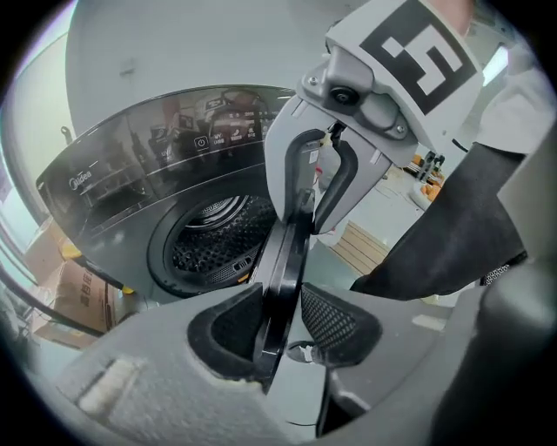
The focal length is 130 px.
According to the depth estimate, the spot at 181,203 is 19.5 centimetres from the camera.
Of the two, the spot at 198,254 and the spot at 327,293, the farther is the spot at 198,254.
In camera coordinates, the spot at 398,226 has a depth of 129.5 centimetres.
